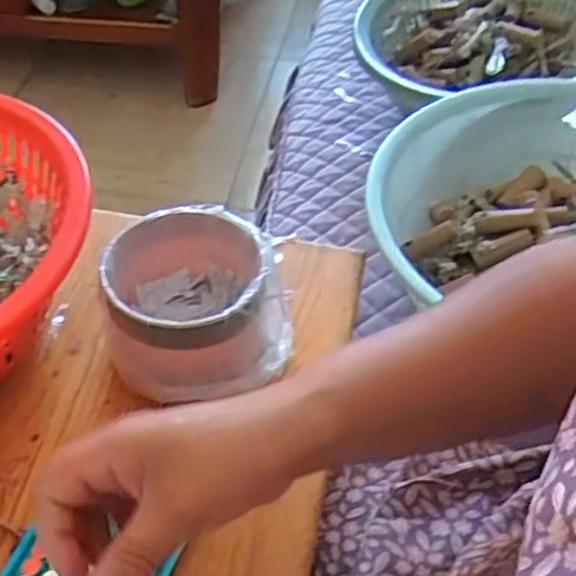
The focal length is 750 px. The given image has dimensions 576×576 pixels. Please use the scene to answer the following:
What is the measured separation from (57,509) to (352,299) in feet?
1.08

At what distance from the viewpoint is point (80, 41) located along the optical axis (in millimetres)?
1649

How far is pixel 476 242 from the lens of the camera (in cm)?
68.8

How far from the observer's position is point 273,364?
21.15 inches

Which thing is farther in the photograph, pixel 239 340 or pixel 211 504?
pixel 239 340

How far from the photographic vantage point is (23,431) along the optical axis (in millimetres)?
505

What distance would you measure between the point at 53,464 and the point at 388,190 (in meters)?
0.45

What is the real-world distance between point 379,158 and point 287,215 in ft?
0.57

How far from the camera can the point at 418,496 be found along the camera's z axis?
0.51 meters

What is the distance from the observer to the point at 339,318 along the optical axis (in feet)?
1.94

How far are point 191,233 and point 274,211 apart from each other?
0.978 ft

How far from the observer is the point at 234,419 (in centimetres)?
34.2

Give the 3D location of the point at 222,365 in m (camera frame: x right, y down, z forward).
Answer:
(-0.046, 0.053, 0.511)

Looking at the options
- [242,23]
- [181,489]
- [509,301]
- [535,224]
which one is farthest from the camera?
[242,23]

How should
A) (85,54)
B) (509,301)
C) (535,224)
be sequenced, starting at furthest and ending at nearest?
(85,54) → (535,224) → (509,301)

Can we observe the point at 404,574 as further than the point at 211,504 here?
Yes

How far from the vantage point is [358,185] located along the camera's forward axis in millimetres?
826

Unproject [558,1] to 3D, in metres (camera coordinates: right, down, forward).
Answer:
(0.298, -0.322, 0.910)

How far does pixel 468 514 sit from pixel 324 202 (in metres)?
0.41

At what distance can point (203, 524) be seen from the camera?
328 millimetres

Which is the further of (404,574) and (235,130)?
(235,130)

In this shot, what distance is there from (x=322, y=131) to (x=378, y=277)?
265 mm

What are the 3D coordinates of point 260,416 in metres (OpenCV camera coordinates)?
(-0.014, 0.059, 0.344)
